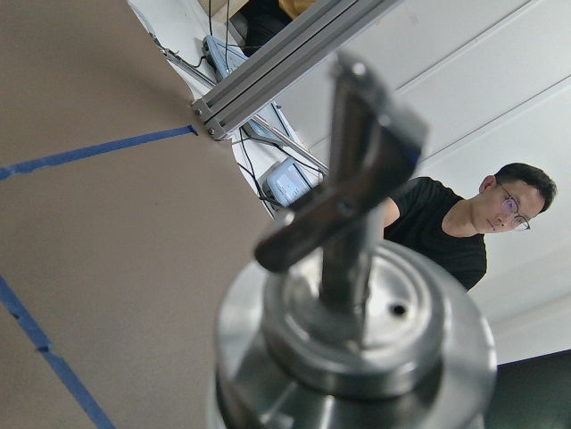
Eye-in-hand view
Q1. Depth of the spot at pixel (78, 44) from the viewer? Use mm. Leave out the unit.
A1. 468

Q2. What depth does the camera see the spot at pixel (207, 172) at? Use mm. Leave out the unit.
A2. 557

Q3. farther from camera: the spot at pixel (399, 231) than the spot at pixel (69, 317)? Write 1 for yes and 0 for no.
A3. 1

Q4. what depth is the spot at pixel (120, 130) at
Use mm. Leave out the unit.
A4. 454

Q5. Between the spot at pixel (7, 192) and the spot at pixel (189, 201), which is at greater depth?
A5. spot at pixel (189, 201)

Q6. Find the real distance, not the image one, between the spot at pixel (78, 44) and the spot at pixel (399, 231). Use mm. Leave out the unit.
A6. 1212

